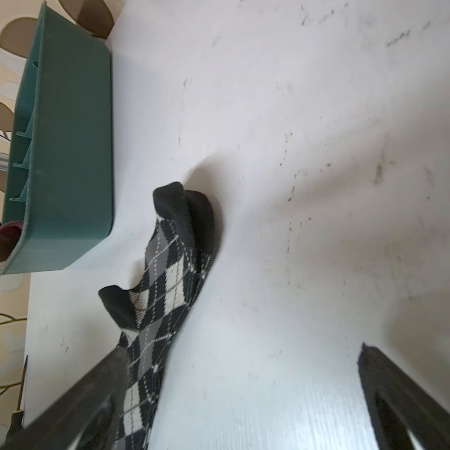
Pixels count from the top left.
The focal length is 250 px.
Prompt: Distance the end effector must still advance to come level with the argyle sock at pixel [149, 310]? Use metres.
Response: 0.097

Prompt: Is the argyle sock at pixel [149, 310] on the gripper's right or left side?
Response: left

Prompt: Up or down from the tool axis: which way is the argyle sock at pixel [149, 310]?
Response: down

